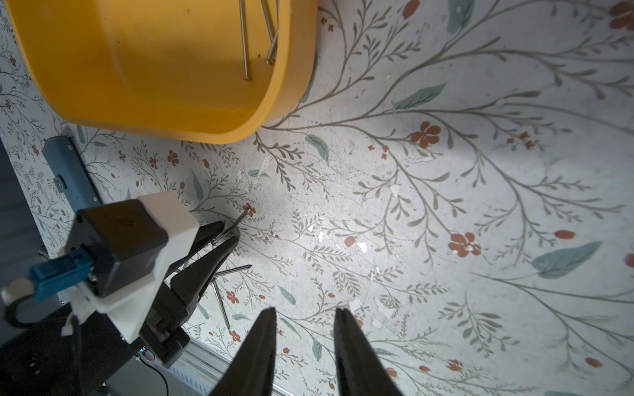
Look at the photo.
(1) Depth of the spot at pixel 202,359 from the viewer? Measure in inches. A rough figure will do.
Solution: 14
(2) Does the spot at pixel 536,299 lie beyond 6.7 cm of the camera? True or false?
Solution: True.
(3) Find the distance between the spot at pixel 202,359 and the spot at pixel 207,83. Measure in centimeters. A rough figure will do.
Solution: 39
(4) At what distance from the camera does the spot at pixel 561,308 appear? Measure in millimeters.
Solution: 143
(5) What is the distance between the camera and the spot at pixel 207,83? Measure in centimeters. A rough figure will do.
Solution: 19
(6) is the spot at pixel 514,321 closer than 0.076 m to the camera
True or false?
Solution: False.
